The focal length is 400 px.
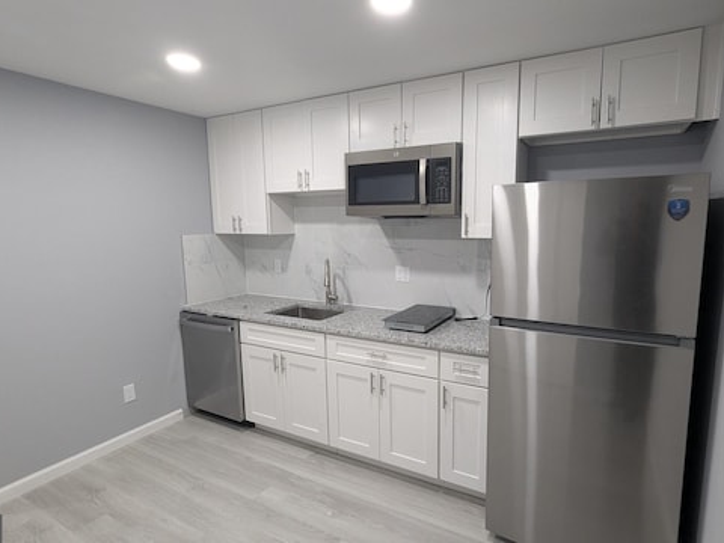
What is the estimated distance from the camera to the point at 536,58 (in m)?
1.97

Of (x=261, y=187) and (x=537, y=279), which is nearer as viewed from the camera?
(x=537, y=279)

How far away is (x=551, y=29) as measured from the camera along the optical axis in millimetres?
1674

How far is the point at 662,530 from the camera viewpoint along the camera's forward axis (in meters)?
1.49

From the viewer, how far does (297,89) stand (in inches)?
102

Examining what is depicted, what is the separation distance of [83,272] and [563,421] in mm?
2912

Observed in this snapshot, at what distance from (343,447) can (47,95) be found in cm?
276

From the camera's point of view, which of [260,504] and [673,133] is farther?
[260,504]

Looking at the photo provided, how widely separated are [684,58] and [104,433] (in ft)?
13.0

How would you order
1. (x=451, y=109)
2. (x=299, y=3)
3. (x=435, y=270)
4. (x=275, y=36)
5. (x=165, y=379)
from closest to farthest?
(x=299, y=3) < (x=275, y=36) < (x=451, y=109) < (x=435, y=270) < (x=165, y=379)

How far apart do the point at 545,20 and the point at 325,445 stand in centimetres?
270

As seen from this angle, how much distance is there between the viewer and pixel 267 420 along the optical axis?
2945 millimetres

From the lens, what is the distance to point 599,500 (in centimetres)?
159

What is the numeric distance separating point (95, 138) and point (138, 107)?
387mm

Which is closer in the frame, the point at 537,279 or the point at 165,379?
the point at 537,279

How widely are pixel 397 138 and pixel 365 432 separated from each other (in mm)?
1828

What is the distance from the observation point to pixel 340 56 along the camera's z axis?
206 centimetres

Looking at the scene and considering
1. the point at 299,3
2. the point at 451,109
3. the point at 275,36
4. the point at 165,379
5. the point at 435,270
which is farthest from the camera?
the point at 165,379

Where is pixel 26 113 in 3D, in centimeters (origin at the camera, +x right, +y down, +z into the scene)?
(-187, -89, 242)

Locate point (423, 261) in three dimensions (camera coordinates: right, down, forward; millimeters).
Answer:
(443, -69, 2774)

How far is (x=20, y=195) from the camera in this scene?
2.42 metres

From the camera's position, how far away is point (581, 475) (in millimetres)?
1613

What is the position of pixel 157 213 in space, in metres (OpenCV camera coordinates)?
(-1.49, -0.43, 3.10)
